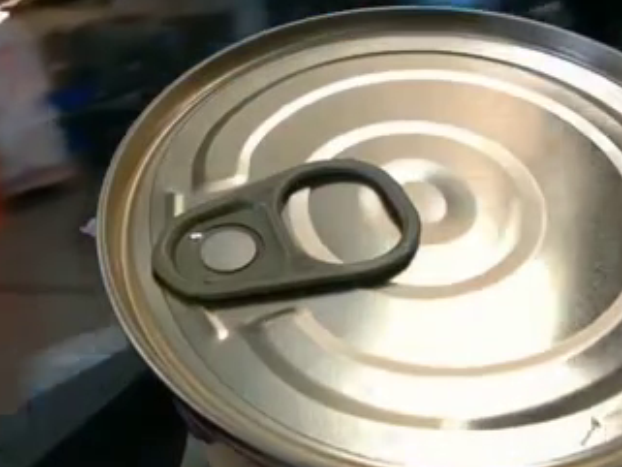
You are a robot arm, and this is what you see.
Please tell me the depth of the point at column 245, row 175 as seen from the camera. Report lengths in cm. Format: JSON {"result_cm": 8.6}
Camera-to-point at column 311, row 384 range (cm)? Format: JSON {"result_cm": 6.4}
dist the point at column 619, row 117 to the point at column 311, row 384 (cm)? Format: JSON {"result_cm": 6.0}
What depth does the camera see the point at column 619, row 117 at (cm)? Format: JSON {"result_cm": 8.8}
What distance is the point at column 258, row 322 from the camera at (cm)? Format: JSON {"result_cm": 6.9}
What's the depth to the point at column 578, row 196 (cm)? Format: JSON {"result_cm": 8.0}
